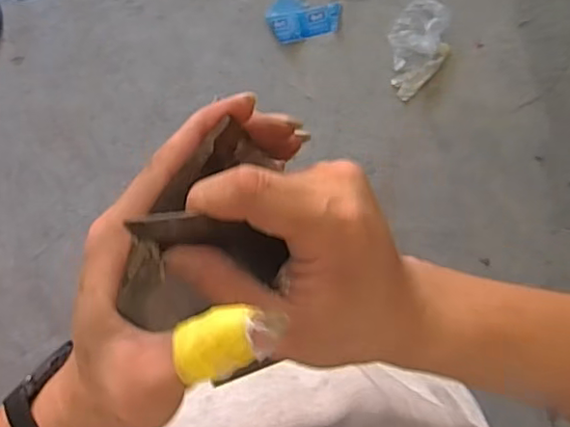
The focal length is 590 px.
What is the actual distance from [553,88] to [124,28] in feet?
3.290

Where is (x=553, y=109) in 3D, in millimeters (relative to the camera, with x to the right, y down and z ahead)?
(614, -243, 1426)

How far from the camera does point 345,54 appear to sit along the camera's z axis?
1.369m

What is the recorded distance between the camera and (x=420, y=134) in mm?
1343

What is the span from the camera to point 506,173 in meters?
1.417

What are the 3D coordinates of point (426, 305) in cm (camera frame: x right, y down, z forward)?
(6.5, 4.2, 28.8)

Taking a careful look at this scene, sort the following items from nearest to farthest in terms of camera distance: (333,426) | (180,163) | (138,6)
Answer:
1. (180,163)
2. (333,426)
3. (138,6)

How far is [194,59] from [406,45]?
48.9cm

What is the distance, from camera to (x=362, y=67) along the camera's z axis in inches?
53.95

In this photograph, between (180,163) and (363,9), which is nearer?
(180,163)

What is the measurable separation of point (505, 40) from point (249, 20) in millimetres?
593

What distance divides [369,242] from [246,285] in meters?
0.055

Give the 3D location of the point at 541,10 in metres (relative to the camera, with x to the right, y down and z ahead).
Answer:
(0.579, -0.464, 1.386)

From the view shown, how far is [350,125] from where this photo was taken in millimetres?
1335

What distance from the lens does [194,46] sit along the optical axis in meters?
1.345

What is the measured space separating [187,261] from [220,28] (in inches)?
47.02

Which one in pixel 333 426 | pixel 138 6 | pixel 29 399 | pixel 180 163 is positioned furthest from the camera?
pixel 138 6

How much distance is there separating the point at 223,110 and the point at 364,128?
1.100m

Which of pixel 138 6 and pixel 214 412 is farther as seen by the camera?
pixel 138 6

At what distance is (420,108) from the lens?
1372mm

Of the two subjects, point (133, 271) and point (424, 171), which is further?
point (424, 171)

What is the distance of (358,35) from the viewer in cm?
136.6

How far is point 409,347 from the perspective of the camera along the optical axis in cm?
28.5
